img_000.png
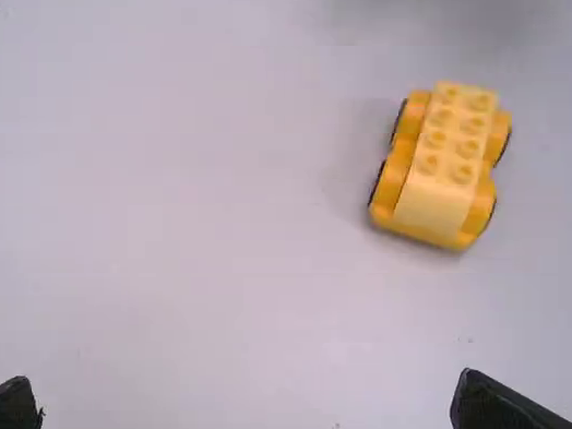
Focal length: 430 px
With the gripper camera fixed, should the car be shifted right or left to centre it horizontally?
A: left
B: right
A

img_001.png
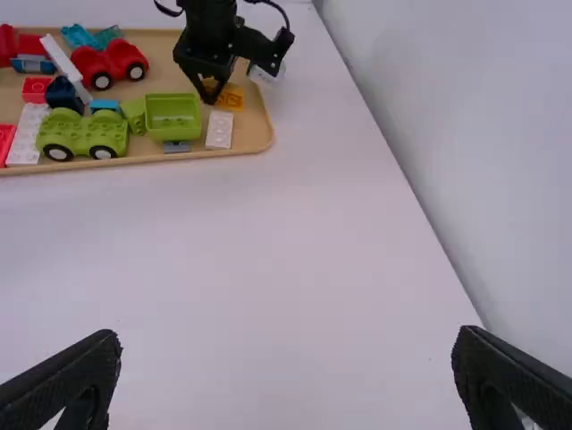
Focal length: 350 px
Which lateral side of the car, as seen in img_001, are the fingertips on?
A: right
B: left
A

